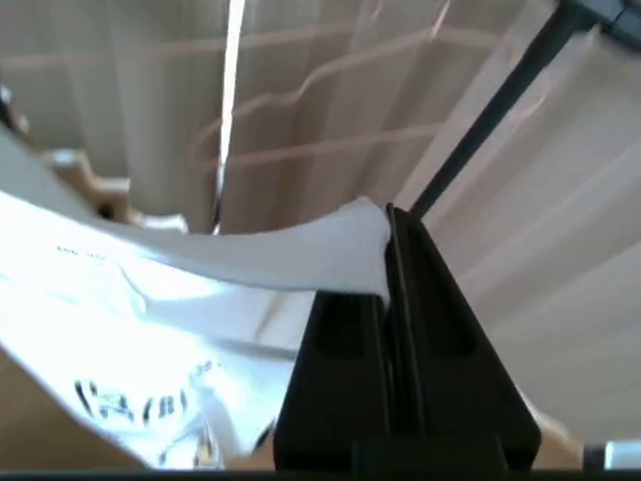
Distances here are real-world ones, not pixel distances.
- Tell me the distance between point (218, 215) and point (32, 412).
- around 66.3 cm
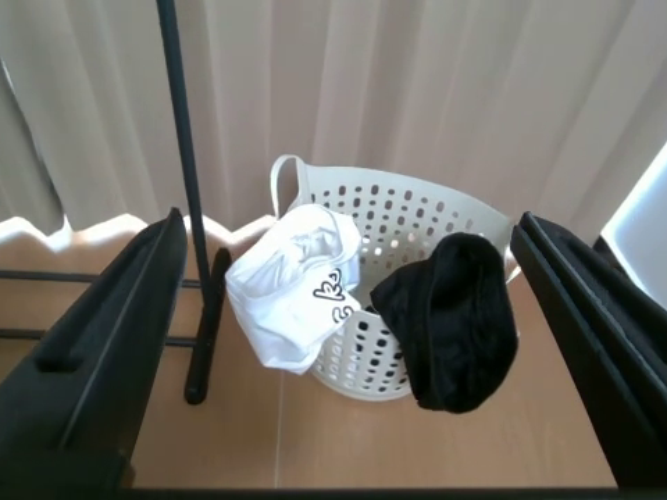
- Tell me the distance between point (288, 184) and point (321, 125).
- around 18.6 cm
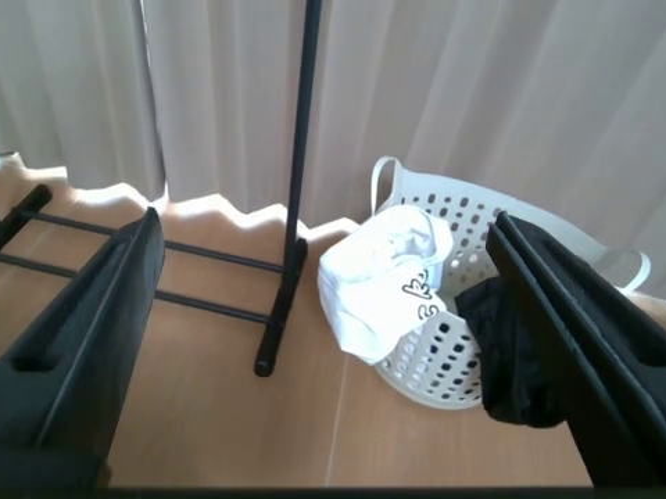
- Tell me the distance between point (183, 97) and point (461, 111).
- around 63.2 cm
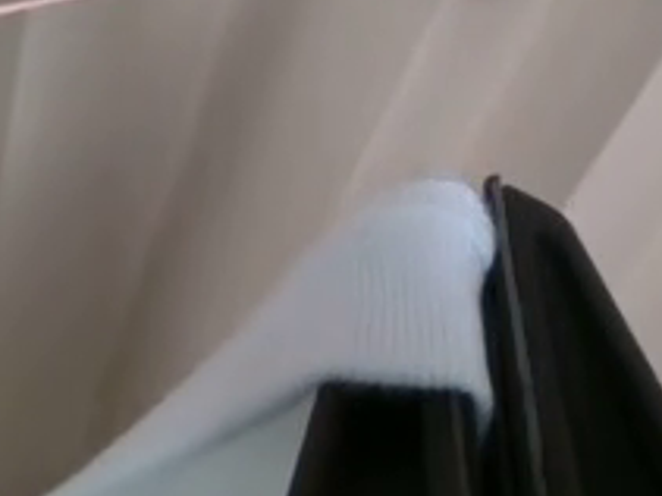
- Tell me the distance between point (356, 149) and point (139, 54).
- around 16.2 cm
